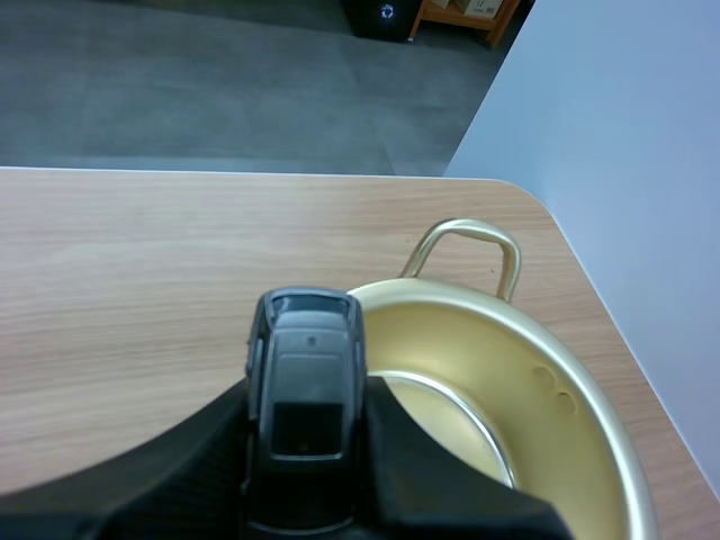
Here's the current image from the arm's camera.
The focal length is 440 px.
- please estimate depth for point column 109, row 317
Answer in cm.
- About 29.8 centimetres
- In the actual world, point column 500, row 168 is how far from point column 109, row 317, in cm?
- About 42.6 centimetres
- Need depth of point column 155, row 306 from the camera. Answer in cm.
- About 31.0 centimetres
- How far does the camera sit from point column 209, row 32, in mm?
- About 1762 millimetres
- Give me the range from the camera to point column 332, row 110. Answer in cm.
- About 169.3 centimetres
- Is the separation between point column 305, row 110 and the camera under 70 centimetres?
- No
